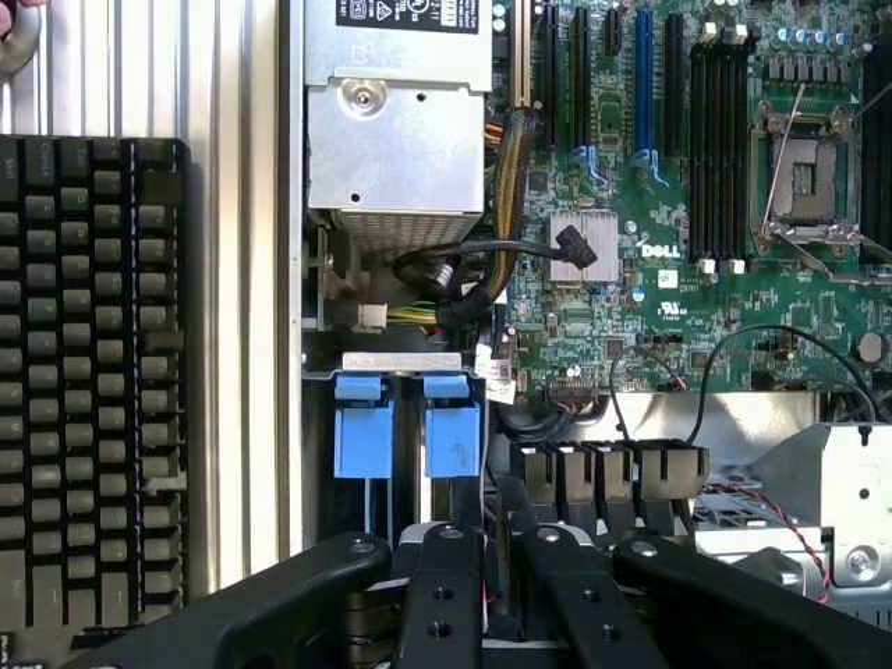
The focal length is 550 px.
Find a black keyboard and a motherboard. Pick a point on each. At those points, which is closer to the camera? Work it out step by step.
Black keyboard: at (91, 208), depth: about 31.1 cm
Motherboard: at (729, 215), depth: about 36.1 cm
Depths: 31.1 < 36.1
Closer to the camera: black keyboard
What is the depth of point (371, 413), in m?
0.205
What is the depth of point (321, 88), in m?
0.190
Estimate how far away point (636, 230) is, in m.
0.358
